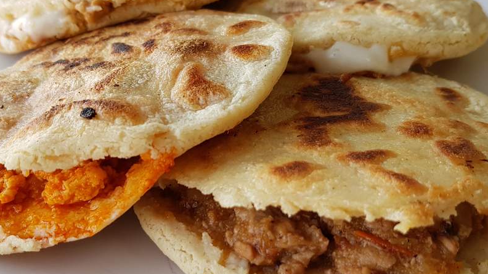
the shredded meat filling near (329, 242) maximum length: 8.6 cm
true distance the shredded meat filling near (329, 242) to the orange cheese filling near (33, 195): 9.4 cm
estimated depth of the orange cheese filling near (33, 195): 32.9 cm
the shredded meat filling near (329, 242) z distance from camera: 31.6 cm
